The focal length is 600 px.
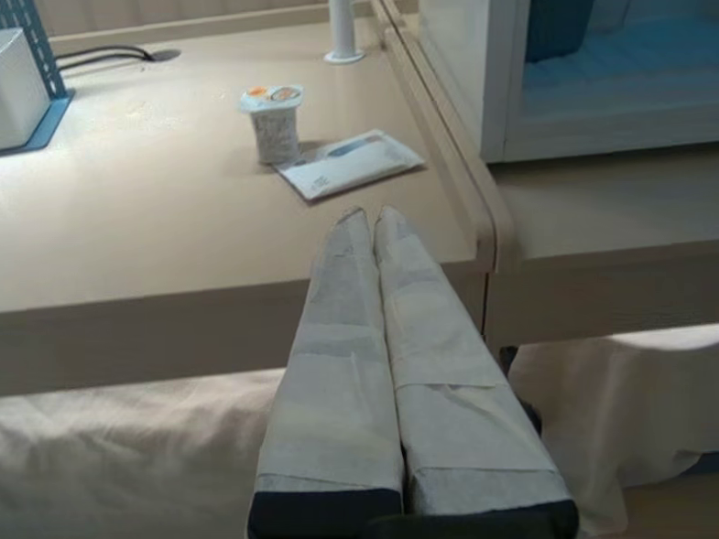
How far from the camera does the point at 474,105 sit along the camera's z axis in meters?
0.518

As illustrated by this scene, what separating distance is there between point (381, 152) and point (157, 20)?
60.6 centimetres

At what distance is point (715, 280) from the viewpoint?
485 millimetres

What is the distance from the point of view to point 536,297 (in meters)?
0.480

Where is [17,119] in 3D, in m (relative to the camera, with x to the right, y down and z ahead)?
(-0.392, -0.172, 0.653)

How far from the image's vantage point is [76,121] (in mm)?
724

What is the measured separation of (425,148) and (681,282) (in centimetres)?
25.3

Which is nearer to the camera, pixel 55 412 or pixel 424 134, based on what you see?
pixel 424 134

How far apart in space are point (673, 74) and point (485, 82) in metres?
0.202

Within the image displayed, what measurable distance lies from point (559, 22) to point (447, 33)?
106 mm

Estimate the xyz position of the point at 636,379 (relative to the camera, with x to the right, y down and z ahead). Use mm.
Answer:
(326, 130, 729)

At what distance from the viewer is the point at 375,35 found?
89.1 cm

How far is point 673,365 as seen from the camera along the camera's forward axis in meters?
0.721

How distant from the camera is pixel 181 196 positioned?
0.551 metres

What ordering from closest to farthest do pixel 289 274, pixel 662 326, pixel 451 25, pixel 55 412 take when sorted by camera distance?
pixel 289 274 → pixel 662 326 → pixel 451 25 → pixel 55 412

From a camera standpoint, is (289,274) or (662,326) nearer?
(289,274)

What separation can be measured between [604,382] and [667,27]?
41.0 centimetres

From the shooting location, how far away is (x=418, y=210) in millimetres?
505

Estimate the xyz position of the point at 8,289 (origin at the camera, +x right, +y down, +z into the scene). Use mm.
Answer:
(-279, 16, 452)

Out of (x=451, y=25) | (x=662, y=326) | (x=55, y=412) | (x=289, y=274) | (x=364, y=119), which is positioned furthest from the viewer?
(x=55, y=412)

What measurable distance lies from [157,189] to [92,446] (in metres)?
0.372

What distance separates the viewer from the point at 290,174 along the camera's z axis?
56.1cm

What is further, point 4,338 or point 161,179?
point 161,179
